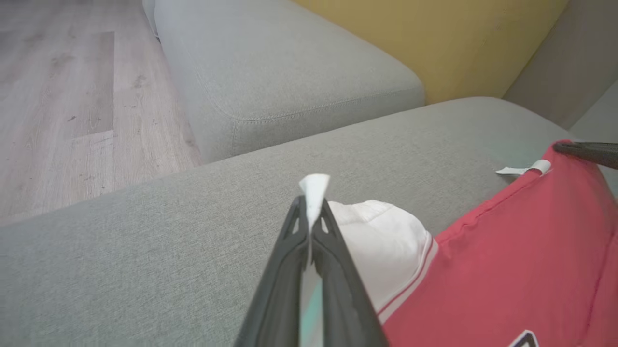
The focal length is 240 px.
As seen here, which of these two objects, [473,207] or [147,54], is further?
[147,54]

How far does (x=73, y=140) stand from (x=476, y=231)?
3.885ft

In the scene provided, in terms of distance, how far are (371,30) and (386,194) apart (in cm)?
73.6

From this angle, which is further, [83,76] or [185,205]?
[83,76]

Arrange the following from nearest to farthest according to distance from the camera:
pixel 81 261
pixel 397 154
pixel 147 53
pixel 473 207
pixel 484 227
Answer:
pixel 81 261, pixel 484 227, pixel 473 207, pixel 397 154, pixel 147 53

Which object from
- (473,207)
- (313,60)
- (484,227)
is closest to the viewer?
(484,227)

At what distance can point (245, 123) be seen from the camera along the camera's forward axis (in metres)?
0.419

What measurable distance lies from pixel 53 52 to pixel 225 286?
1.974m

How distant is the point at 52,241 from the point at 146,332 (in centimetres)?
13.9

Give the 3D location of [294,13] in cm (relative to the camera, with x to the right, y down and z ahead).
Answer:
(-5.3, -60.5, 81.7)

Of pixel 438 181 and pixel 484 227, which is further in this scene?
pixel 438 181

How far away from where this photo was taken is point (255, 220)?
0.225 meters

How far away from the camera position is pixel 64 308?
0.533 feet

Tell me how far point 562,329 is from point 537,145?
0.317 meters

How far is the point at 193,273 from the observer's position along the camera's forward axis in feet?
0.612

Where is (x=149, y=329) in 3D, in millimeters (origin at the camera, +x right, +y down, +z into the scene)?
(-111, 102, 158)

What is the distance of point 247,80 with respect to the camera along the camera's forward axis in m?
0.467

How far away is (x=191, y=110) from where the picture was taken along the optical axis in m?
0.533

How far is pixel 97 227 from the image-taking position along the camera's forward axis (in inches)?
8.44

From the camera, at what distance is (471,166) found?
307 mm

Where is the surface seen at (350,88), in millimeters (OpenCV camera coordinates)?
(88, -206, 505)

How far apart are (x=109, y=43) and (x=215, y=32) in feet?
4.344

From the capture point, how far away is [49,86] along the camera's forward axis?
1017 millimetres
